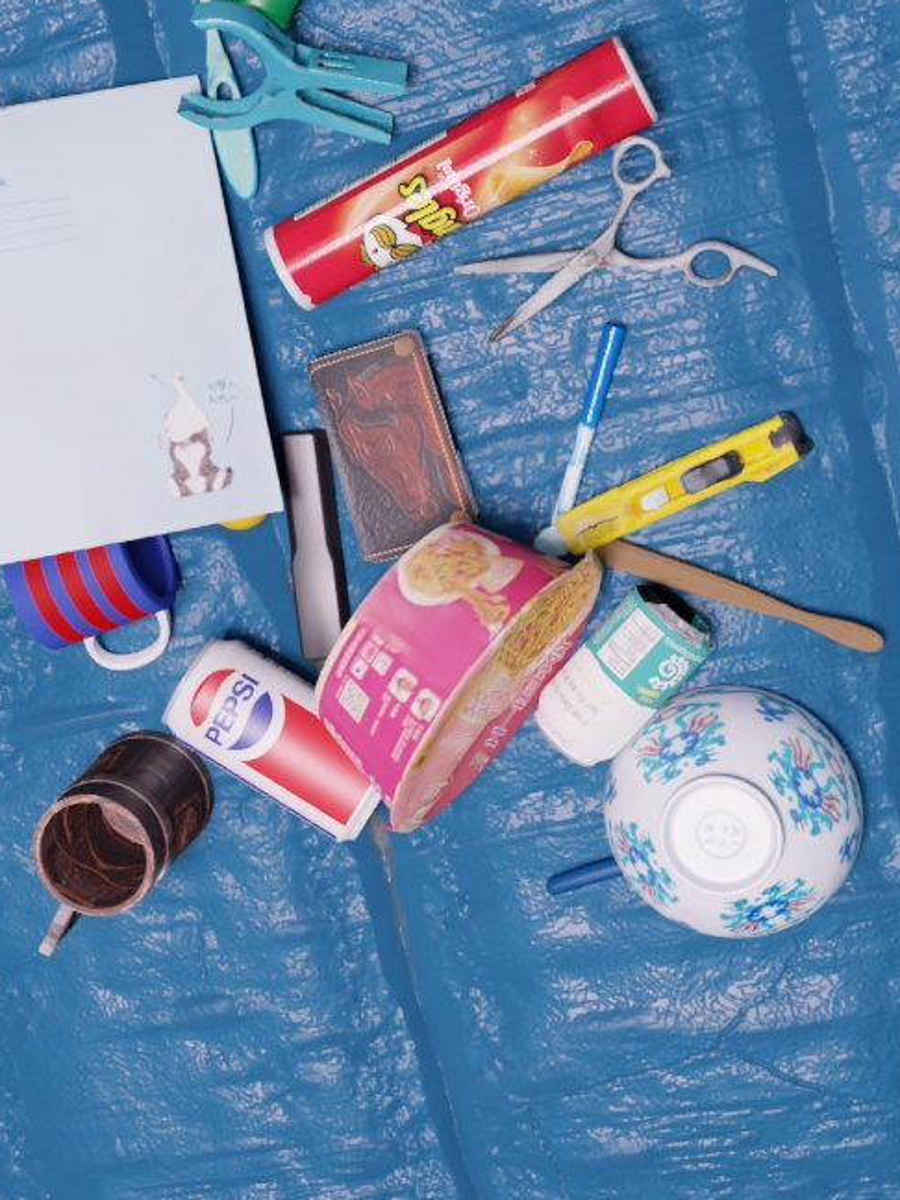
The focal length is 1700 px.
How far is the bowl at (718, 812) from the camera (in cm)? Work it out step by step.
Opposite edges: (603, 811), (864, 811)
Physical size across the line of sight ≈ 14.4 cm
Size in the image = 864 - 603 = 261 px
Depth = focal length · physical size / size in the image = 1700 · 14.4 / 261 = 93.8 cm
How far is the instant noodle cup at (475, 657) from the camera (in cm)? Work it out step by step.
Opposite edges: (585, 557), (401, 832)
Physical size across the line of sight ≈ 18.1 cm
Size in the image = √((585 - 401)² + (832 - 557)²) = 331 px
Depth = focal length · physical size / size in the image = 1700 · 18.1 / 331 = 93.0 cm
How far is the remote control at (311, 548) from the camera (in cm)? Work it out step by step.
Opposite edges: (293, 431), (322, 661)
Physical size across the line of sight ≈ 13.6 cm
Size in the image = √((322 - 293)² + (661 - 431)²) = 232 px
Depth = focal length · physical size / size in the image = 1700 · 13.6 / 232 = 99.7 cm
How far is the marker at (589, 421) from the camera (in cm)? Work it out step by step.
Opposite edges: (616, 323), (561, 515)
Physical size across the line of sight ≈ 11.2 cm
Size in the image = √((616 - 561)² + (515 - 323)²) = 200 px
Depth = focal length · physical size / size in the image = 1700 · 11.2 / 200 = 95.2 cm
